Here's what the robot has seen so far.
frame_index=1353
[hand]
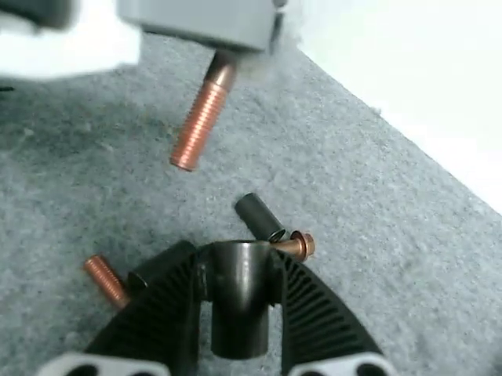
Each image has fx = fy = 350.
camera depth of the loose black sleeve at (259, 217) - 22.7 cm
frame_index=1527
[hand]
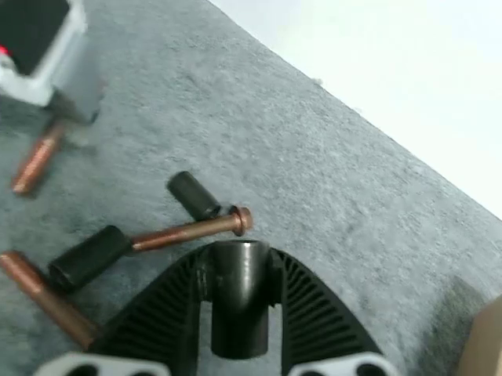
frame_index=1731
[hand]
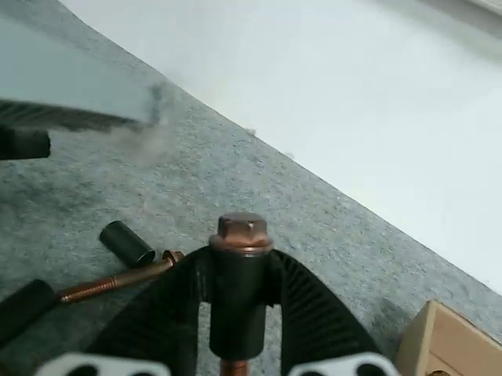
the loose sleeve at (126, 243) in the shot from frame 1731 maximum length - 3.7 cm
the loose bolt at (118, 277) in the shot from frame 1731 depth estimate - 20.9 cm
